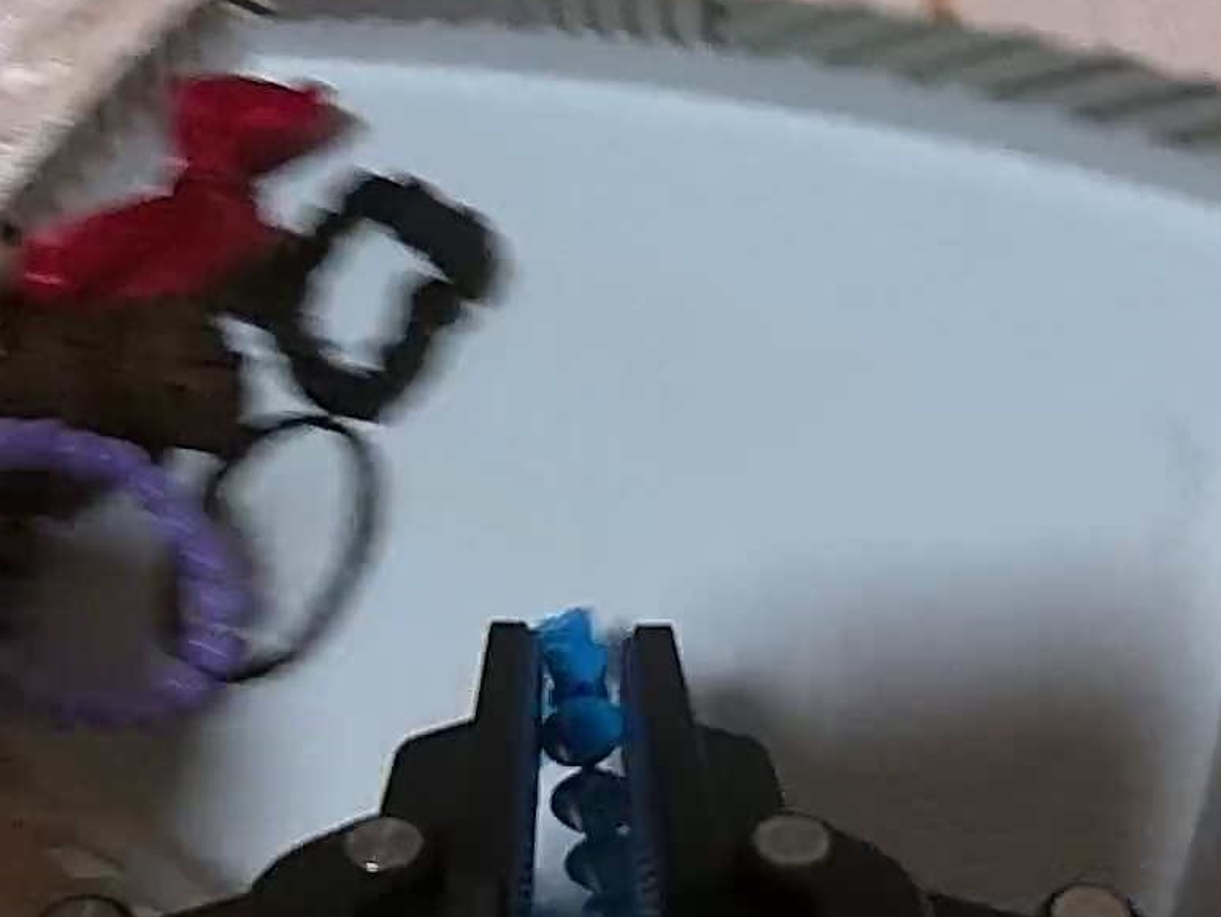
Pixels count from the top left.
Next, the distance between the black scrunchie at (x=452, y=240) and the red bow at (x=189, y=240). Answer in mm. 72 millimeters.
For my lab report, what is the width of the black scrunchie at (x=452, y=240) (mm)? 57 millimeters.
